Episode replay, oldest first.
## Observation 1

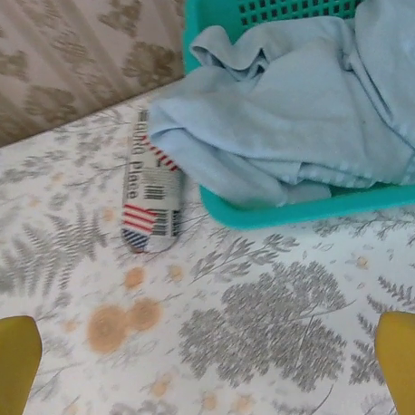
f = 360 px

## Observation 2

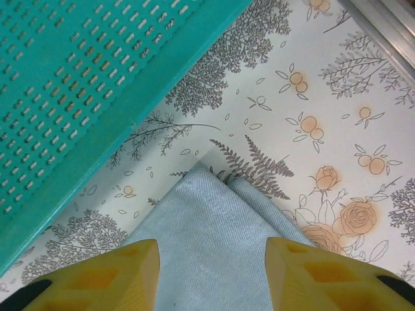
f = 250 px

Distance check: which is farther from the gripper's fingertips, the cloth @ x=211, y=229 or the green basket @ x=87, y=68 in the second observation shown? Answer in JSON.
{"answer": "green basket"}
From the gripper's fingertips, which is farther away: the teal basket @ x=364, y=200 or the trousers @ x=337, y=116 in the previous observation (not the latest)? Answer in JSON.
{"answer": "trousers"}
